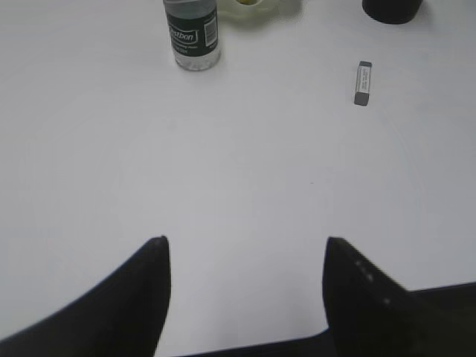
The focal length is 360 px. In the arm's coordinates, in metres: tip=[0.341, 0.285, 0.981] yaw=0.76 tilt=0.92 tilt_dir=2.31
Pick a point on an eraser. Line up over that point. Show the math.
Eraser: at (362, 88)
Spot straight below the gripper: (234, 344)
Offset right in the picture ≈ 0.148 m
Offset up in the picture ≈ 0.275 m
Picture right, in the arm's axes = (cos(yaw), sin(yaw)) = (cos(0.76), sin(0.76)) = (0.725, 0.689)
Picture up, in the arm's axes = (-sin(yaw), cos(yaw)) = (-0.689, 0.725)
Move = offset right × picture right + offset up × picture up = 0.148 × (0.725, 0.689) + 0.275 × (-0.689, 0.725) = (-0.082, 0.301) m
Target = tip + move = (0.341, 0.285) + (-0.082, 0.301) = (0.259, 0.586) m
Distance to move = √((-0.082)² + 0.301²) = 0.312 m
Lined up before moving (within 0.02 m)? 0.312 ≥ 0.02, so no
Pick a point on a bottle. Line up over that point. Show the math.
Bottle: at (190, 18)
Spot straight below the gripper: (234, 344)
Offset right in the picture ≈ -0.054 m
Offset up in the picture ≈ 0.311 m
Picture right, in the arm's axes = (cos(yaw), sin(yaw)) = (cos(0.76), sin(0.76)) = (0.725, 0.689)
Picture up, in the arm's axes = (-sin(yaw), cos(yaw)) = (-0.689, 0.725)
Move = offset right × picture right + offset up × picture up = -0.054 × (0.725, 0.689) + 0.311 × (-0.689, 0.725) = (-0.253, 0.188) m
Target = tip + move = (0.341, 0.285) + (-0.253, 0.188) = (0.088, 0.473) m
Distance to move = √((-0.253)² + 0.188²) = 0.315 m
Lined up before moving (within 0.02 m)? 0.315 ≥ 0.02, so no
